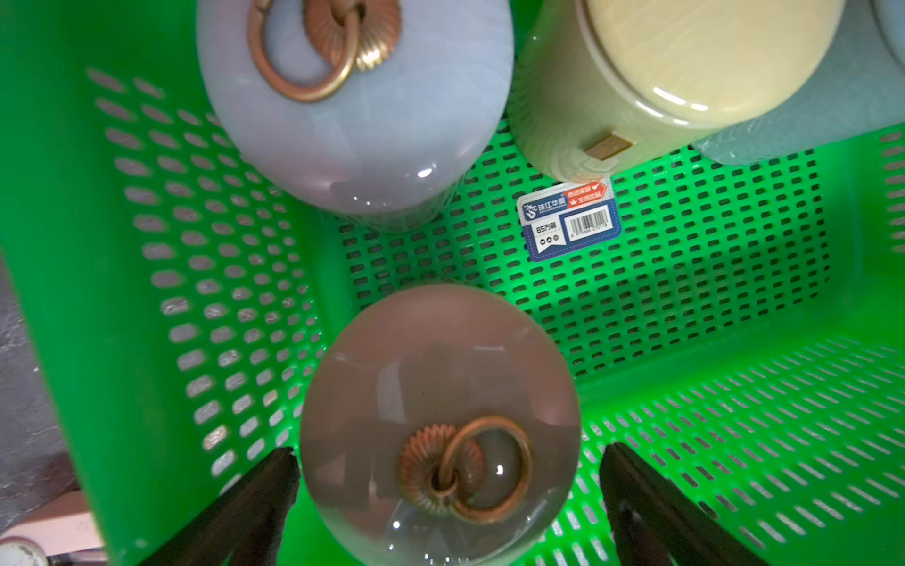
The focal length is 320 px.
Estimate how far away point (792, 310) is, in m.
0.192
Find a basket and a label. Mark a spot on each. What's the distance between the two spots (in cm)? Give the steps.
Basket: pixel (724, 323), depth ≈ 19.0 cm
Label: pixel (567, 215), depth ≈ 17.5 cm
Offset in the image plane ≈ 11.5 cm
Depth offset = 19.0 − 17.5 = 1.5 cm
Distance = √(offset in the image plane² + depth offset²) = √(11.5² + 1.5²) = 11.6 cm
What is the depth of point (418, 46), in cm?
7.4
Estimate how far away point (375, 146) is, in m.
0.078
